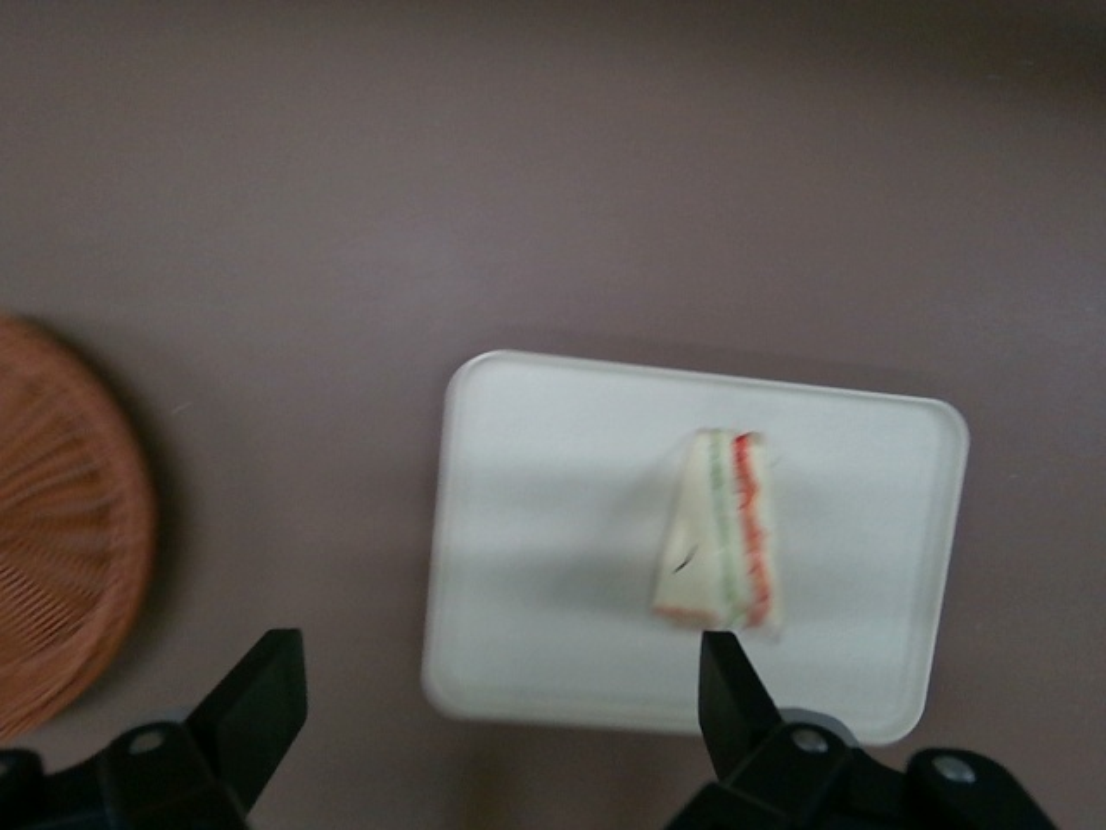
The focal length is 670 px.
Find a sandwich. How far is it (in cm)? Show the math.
Position in the image: (723, 529)
Edges: (666, 529), (773, 529)
Apparent span = 773 - 666 = 107 px
Physical span: about 8.0 cm
Depth = focal length * physical span / apparent span = 670 * 8.0 / 107 = 50.1 cm
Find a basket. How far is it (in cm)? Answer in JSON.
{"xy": [61, 519], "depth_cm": 45.6}
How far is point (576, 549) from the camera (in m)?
0.488
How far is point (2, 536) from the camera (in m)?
0.456
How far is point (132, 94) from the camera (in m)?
0.447
